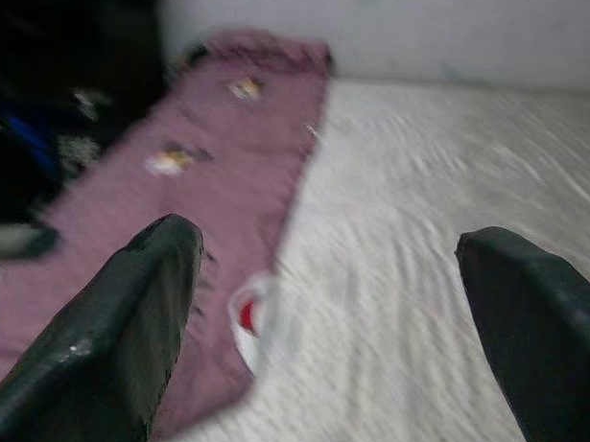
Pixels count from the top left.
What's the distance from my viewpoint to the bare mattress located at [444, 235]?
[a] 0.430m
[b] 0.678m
b
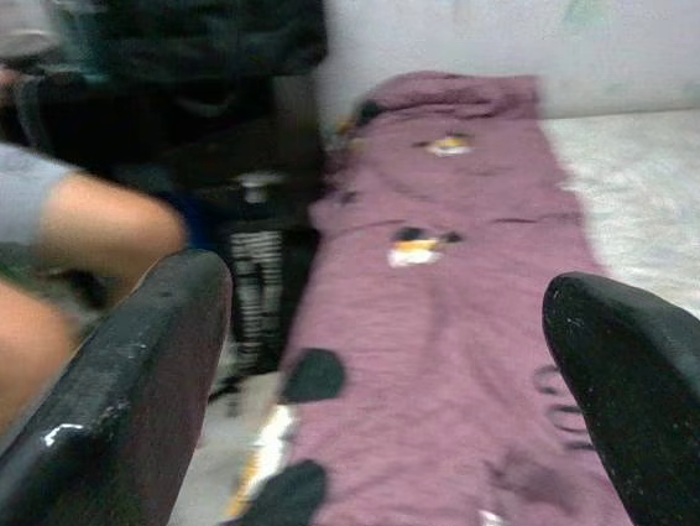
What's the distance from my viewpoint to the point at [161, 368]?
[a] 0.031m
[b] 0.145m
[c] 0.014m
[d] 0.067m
d
